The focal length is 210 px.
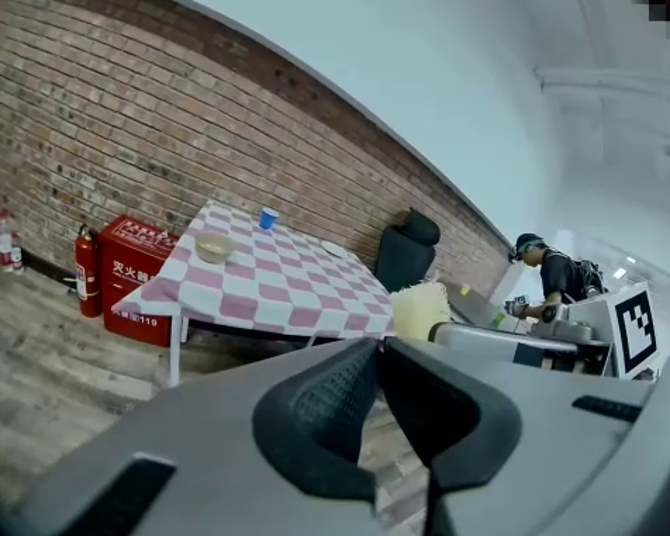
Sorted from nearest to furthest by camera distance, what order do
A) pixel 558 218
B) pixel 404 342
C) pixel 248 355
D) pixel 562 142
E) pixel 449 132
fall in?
pixel 404 342
pixel 449 132
pixel 248 355
pixel 562 142
pixel 558 218

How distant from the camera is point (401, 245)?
1253 millimetres

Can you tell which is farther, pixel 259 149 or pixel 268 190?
pixel 268 190

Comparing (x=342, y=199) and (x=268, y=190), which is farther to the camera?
(x=342, y=199)

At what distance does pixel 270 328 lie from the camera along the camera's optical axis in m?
0.587

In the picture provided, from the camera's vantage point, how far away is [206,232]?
1.921 ft

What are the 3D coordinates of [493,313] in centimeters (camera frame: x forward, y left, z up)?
(159.2, -139.3, -45.5)

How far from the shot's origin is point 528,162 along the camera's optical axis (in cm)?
131.3

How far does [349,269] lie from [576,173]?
374.5cm

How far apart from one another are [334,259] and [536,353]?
0.955 meters

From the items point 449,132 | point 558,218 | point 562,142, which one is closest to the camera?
point 449,132

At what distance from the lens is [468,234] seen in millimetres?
1662

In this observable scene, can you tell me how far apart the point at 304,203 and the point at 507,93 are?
165.7cm

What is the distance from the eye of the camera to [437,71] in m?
0.747

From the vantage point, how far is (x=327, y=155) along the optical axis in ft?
3.229

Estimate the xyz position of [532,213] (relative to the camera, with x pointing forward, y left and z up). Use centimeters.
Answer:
(173.6, -224.3, 57.6)

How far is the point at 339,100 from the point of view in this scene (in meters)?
0.853

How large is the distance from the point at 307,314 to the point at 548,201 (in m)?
3.139

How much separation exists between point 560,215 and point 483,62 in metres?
2.778

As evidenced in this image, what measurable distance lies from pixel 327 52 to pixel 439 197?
1.157 meters

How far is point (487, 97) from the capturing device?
0.890 meters

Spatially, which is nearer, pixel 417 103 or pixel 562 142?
pixel 417 103

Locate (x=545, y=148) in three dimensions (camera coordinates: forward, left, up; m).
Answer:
(1.311, -2.135, 1.201)
